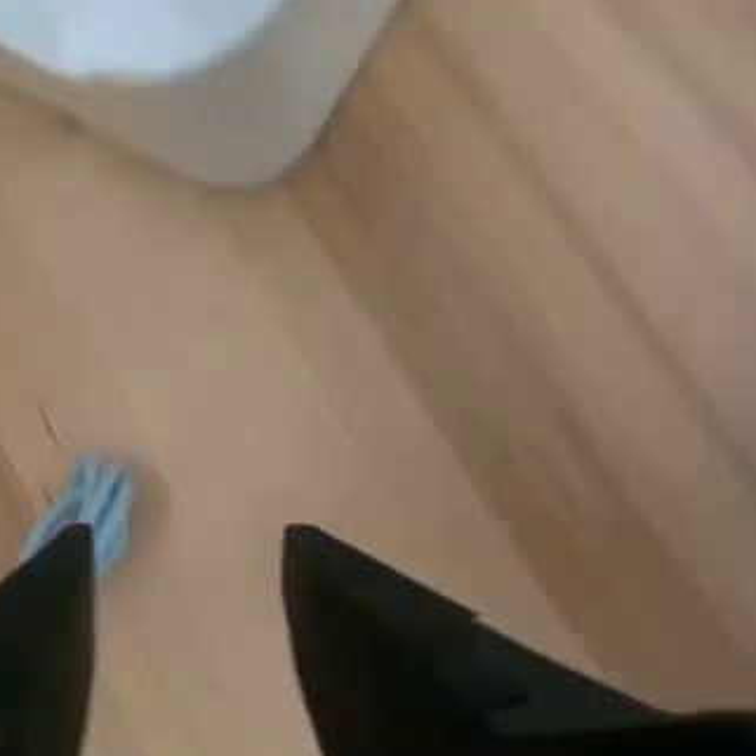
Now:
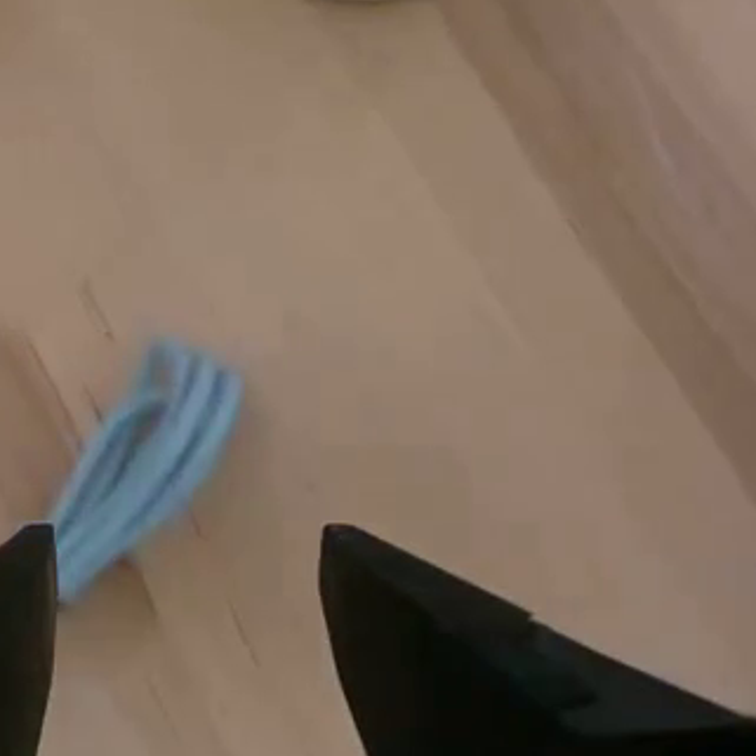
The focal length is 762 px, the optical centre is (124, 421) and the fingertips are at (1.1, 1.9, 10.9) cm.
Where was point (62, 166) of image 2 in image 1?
[23, 314]
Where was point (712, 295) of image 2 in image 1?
[498, 407]
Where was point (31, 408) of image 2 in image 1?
[2, 497]
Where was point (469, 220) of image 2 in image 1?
[314, 355]
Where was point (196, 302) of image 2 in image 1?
[117, 415]
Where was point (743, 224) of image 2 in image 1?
[521, 351]
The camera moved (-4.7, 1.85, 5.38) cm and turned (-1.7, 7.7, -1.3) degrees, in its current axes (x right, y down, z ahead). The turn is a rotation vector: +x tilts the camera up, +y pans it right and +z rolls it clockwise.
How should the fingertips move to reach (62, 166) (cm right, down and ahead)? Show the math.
In image 1: (23, 314)
Lens distortion: small
Without the rotation = (23, 314) rotated by (1.7, -7.7, 1.3) degrees = (-82, 284)
Disparity in x = -82 − 62 = -144 px
Pixels from centre = -82 − 124 = -206 px
Depth = (focal length × move right − pixels from centre × move ahead) / disparity = (762 × (-4.7) − (-206) × 5.38) / (-144) = (-3581.4 − (-1108.28)) / (-144) = -2473.12 / (-144) = 17.2 cm
Right of the camera = (x − centre x) × depth / focal length = (62 − 124) × 17.2 / 762 = -1.4 cm
Down from the camera = (y − centre y) × depth / focal length = (166 − 421) × 17.2 / 762 = -5.8 cm
From the fingertips = (right, down, depth) − fingertips = (-1.4, -5.8, 17.2) − (1.1, 1.9, 10.9) = (-2.5, -7.7, 6.3) cm
Between the fingers? no
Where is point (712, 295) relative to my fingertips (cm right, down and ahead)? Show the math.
In image 1: (498, 407)
Lens distortion: small
Without the rotation = (498, 407) rotated by (1.7, -7.7, 1.3) degrees = (379, 393)
Disparity in x = 379 − 712 = -333 px
Pixels from centre = 379 − 124 = 255 px
Depth = (focal length × move right − pixels from centre × move ahead) / disparity = (762 × (-4.7) − 255 × 5.38) / (-333) = (-3581.4 − 1371.9) / (-333) = -4953.3 / (-333) = 14.9 cm
Right of the camera ≈ 11.7 cm
Down from the camera ≈ -2.5 cm
From the fingertips = (right, down, depth) − fingertips = (11.7, -2.5, 14.9) − (1.1, 1.9, 10.9) = (10.6, -4.4, 4.0) cm
Between the fingers? no
